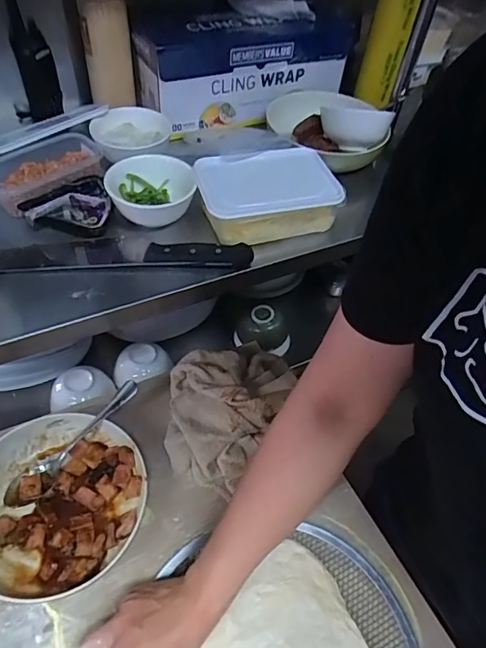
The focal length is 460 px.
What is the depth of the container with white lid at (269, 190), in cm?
62.2
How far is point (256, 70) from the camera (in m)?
0.73
